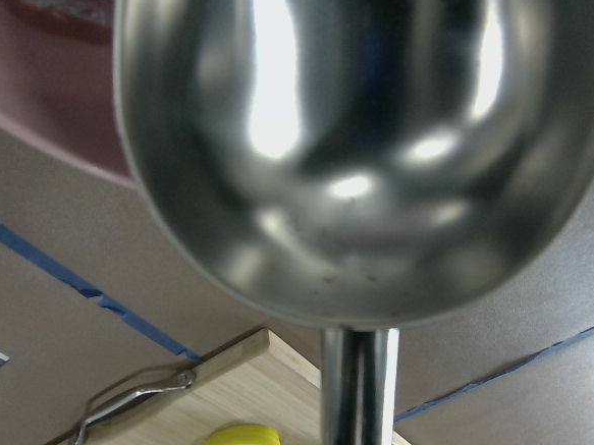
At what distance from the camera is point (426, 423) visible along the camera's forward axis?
0.423 meters

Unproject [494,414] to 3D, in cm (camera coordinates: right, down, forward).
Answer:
(18.3, 17.8, 43.1)

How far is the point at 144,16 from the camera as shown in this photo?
116mm

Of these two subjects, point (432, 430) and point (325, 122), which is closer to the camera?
point (325, 122)

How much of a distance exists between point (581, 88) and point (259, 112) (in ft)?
0.266

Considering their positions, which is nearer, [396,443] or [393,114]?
[393,114]

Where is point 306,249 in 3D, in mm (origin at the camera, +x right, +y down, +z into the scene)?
(2, 7, 118)

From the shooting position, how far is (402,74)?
0.121 meters

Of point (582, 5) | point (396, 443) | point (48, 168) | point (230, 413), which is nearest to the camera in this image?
point (582, 5)

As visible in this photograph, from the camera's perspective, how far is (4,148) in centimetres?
21.3

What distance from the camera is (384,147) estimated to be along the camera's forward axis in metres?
0.123

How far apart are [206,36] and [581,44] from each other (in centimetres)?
9.2

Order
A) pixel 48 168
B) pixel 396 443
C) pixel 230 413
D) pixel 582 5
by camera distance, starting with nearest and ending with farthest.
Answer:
pixel 582 5, pixel 48 168, pixel 230 413, pixel 396 443

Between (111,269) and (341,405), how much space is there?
19.5 cm

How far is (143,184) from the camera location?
0.386ft

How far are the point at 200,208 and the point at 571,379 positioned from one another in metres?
0.420

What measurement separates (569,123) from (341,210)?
6.1 cm

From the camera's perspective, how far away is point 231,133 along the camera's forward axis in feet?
0.398

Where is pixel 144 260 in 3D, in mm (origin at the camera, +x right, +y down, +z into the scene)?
(-85, 21, 263)

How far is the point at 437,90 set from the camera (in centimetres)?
12.2

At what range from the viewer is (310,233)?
0.390 ft

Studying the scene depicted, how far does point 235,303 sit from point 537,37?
0.742 feet

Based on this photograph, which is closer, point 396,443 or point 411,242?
point 411,242
